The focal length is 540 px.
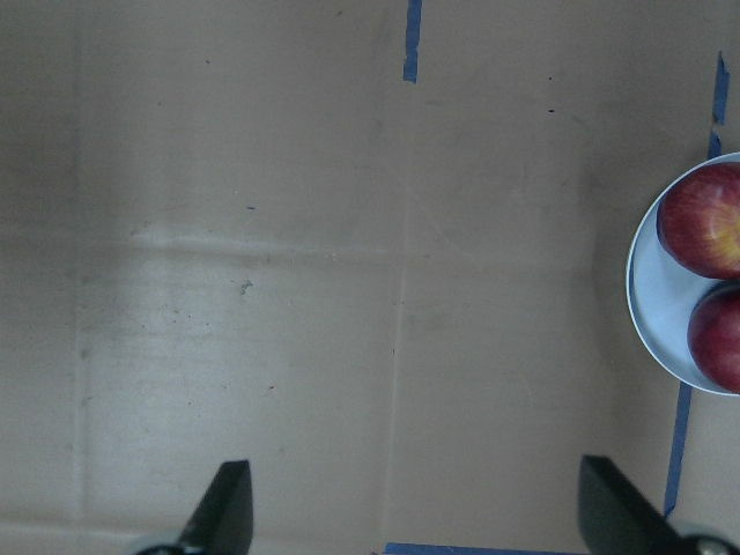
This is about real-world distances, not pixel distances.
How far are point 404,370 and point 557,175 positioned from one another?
0.619 feet

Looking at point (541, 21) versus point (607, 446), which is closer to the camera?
point (541, 21)

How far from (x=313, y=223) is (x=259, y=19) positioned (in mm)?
153

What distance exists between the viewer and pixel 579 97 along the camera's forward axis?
0.395 m

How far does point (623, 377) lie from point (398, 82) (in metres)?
0.285

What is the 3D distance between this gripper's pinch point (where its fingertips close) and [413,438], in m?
0.274

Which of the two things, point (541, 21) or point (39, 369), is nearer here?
point (541, 21)

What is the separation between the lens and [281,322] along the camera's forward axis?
1.362ft

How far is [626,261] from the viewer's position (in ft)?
1.339

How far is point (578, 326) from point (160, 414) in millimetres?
334

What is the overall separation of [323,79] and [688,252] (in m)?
0.281

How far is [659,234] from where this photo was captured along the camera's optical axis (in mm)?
380

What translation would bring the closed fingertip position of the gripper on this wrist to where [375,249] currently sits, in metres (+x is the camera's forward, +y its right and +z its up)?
(0.248, -0.009, 0.081)

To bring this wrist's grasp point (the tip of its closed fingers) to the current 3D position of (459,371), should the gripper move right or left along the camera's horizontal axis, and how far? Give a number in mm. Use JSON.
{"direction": "right", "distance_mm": 57}

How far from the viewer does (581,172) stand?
40.1cm

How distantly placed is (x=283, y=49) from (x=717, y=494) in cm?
48.5

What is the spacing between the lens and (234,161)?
0.401 metres

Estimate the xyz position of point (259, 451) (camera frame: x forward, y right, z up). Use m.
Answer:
(0.427, -0.089, -0.137)

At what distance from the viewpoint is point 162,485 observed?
43.0 cm

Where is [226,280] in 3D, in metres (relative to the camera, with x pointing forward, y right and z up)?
(0.411, -0.111, -0.001)

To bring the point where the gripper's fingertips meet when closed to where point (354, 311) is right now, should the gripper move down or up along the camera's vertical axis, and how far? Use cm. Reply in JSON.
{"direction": "up", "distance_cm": 3.3}

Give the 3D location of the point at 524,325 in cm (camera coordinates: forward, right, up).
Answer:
(41.5, 11.8, -3.6)

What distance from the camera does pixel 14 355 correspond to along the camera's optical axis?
41.8 centimetres

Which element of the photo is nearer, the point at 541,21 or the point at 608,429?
the point at 541,21

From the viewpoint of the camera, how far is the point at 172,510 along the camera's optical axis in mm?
432
